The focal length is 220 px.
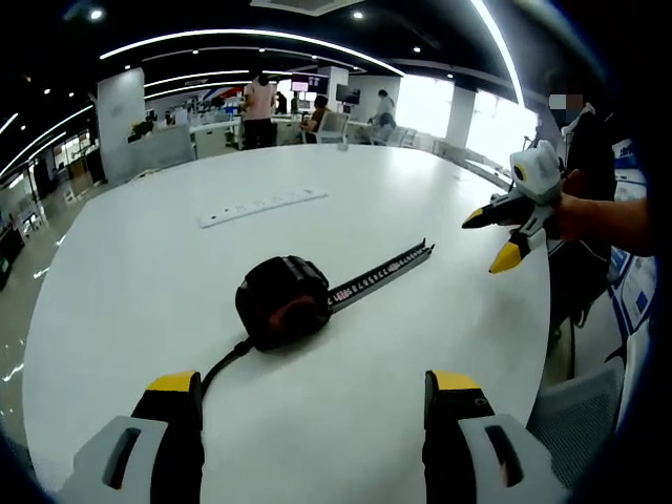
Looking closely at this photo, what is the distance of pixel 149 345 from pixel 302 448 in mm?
189

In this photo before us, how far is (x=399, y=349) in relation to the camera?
0.21m

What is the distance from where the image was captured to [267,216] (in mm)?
394

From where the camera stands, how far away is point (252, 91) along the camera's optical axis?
2.04m

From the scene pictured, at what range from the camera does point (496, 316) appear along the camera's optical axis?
0.821 ft

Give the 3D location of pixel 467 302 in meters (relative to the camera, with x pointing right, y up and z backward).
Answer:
(0.208, -0.052, -0.268)

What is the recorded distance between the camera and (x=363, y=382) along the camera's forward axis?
184 millimetres

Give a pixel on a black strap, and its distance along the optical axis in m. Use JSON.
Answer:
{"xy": [214, 369], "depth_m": 0.173}

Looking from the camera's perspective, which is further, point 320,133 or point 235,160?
point 320,133

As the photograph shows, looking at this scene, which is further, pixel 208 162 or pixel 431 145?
pixel 431 145

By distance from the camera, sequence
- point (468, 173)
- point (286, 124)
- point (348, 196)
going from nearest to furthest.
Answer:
1. point (348, 196)
2. point (468, 173)
3. point (286, 124)

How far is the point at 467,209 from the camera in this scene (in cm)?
55.8

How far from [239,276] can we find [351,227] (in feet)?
0.69

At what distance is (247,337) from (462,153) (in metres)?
5.28

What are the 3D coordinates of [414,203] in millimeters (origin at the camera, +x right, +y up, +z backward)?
(231, 160, -515)

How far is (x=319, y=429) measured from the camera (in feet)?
0.48

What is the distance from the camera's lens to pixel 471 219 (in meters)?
0.27

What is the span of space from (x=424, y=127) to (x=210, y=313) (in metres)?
5.74
